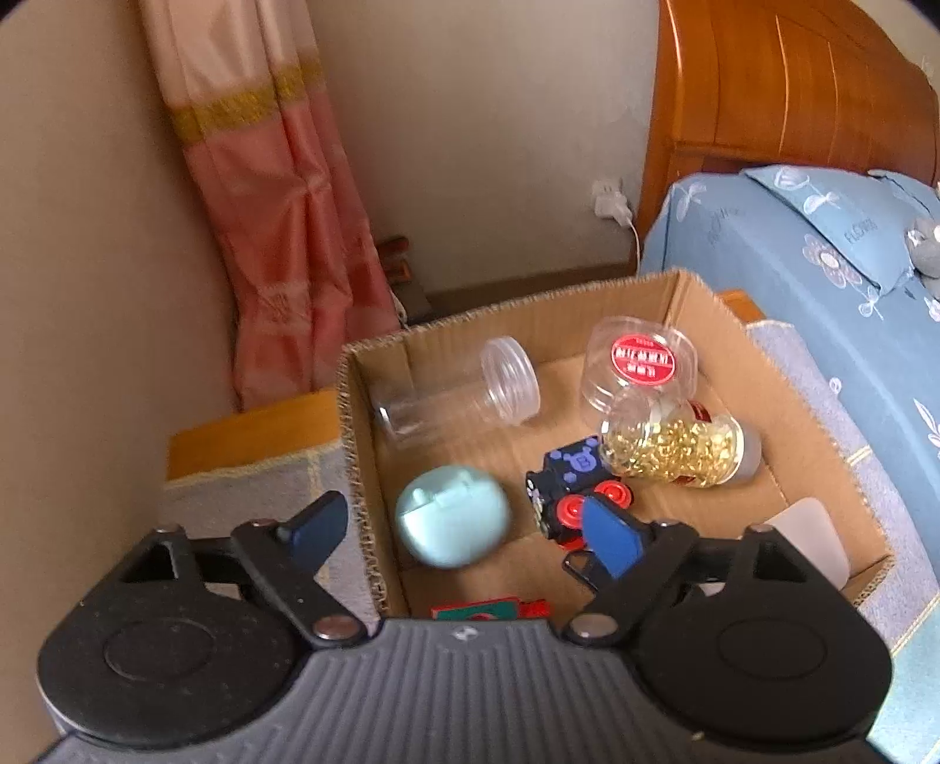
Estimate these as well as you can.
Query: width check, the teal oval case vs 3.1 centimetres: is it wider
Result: Yes.
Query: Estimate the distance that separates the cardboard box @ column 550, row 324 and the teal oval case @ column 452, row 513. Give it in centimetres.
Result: About 14.1 centimetres.
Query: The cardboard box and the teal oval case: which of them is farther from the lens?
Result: The cardboard box.
